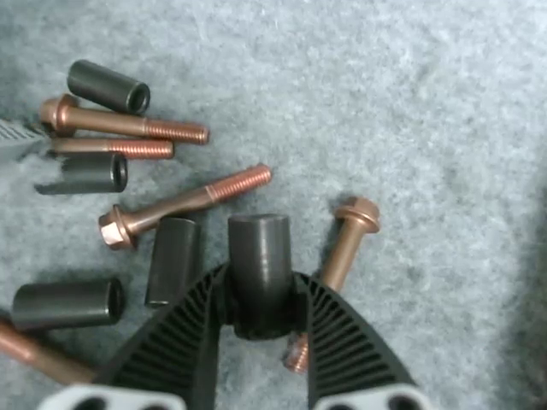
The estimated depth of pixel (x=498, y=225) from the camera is 6.8 inches.
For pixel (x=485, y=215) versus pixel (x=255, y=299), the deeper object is pixel (x=485, y=215).
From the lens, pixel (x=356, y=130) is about 7.4 inches away.
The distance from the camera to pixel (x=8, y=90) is 7.4 inches.
